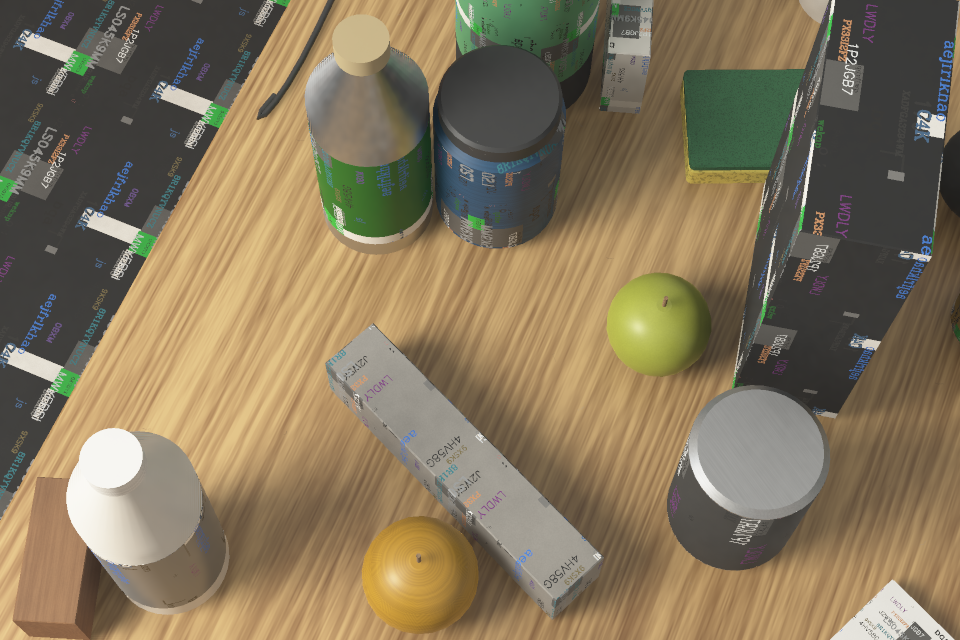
Kindly provide the distance between the block seen at column 56, row 570 and point column 311, row 427.
A. 274 mm
B. 169 mm
C. 104 mm
D. 64 mm

B

Estimate how far from the lens the jar seen at column 498, row 146 is.
A. 919 mm
B. 469 mm

A

I'm wondering how far the jar seen at column 498, row 146 is from the bottle seen at column 148, row 520.
A. 152 mm
B. 280 mm

B

Guess how far the box seen at column 464, row 471 is from the lens.
A. 927 mm
B. 1662 mm
C. 2980 mm

A

Find the distance between the block seen at column 56, row 570 and the camera.
A. 907 mm
B. 545 mm
C. 328 mm

A

So how far away from us is the bottle seen at column 148, row 520 in this picture?
A. 374 mm
B. 814 mm

B

